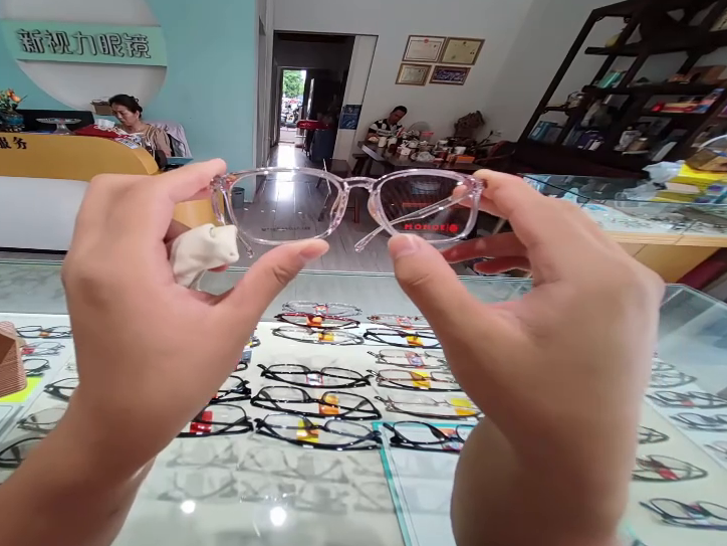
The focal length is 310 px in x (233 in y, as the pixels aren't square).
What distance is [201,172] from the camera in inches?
4.65

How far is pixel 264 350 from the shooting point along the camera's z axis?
0.70m

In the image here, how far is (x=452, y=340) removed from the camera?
0.461 feet

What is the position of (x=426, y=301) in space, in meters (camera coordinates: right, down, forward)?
(0.024, 0.015, 0.140)

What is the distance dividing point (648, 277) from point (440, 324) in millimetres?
74

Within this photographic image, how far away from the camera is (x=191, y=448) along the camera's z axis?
19.49 inches

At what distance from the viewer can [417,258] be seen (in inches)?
5.76

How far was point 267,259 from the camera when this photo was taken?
0.13m

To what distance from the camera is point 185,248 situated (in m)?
0.11

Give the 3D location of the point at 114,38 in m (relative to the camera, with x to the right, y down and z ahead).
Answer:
(-1.880, -2.420, 1.821)

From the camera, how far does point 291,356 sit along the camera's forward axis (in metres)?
0.71

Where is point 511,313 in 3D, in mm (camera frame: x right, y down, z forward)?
(54, 20, 143)

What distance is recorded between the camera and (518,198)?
163 mm
